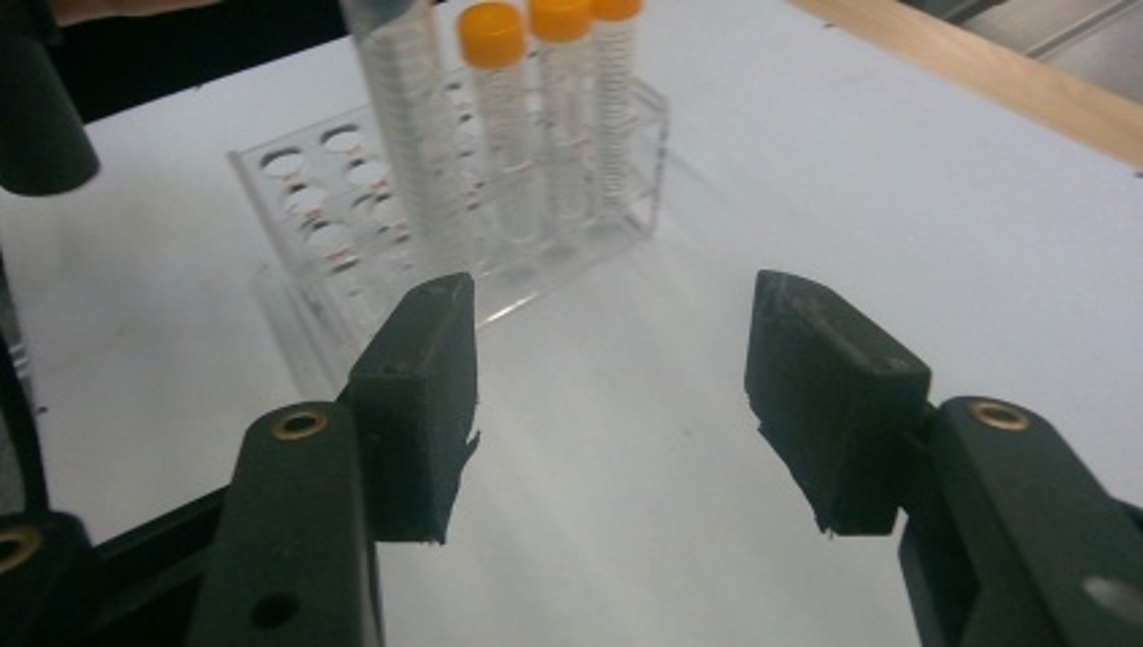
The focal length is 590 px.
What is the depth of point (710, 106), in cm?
34.7
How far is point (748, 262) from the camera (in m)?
0.28
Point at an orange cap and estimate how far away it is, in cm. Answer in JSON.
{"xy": [494, 33], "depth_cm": 17.3}
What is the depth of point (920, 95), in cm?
34.7
